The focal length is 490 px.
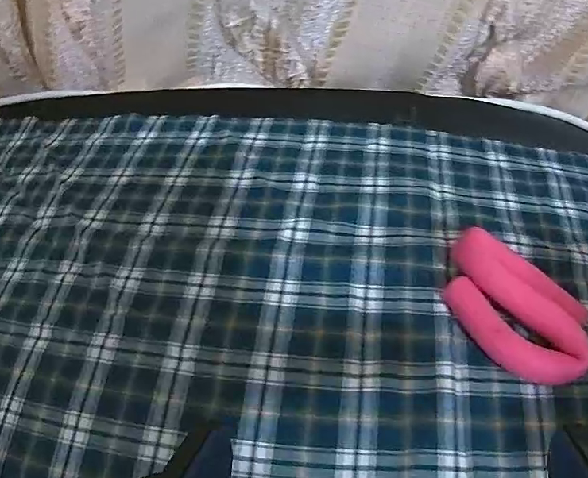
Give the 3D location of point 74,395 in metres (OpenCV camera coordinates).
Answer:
(-0.097, 0.062, 0.187)

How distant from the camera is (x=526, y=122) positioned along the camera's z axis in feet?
1.02

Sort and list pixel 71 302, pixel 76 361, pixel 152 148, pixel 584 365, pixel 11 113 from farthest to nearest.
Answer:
pixel 11 113 → pixel 152 148 → pixel 71 302 → pixel 76 361 → pixel 584 365

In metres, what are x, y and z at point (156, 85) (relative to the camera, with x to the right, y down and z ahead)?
(-0.108, -0.118, 0.355)

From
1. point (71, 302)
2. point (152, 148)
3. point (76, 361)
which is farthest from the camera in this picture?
point (152, 148)

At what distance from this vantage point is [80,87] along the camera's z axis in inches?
14.39

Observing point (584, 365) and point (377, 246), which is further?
point (377, 246)

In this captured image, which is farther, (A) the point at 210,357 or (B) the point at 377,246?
(B) the point at 377,246

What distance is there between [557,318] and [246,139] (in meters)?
0.21

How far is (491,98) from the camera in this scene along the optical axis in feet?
1.06

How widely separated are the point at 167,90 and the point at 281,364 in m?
0.25

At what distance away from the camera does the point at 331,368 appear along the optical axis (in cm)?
19.1

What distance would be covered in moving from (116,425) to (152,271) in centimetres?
7.8

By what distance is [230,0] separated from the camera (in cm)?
29.3

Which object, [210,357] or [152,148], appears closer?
[210,357]

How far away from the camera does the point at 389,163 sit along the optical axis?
28.1 centimetres

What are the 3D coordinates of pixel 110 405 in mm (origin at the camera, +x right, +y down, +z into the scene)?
(-78, 65, 184)

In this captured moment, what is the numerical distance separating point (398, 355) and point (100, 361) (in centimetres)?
12.9

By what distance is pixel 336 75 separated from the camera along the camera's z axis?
0.34 m

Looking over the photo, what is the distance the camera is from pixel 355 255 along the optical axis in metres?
0.23

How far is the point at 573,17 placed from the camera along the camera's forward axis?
25.0 cm

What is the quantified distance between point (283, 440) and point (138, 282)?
0.345 ft

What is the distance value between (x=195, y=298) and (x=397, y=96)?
20.4 centimetres
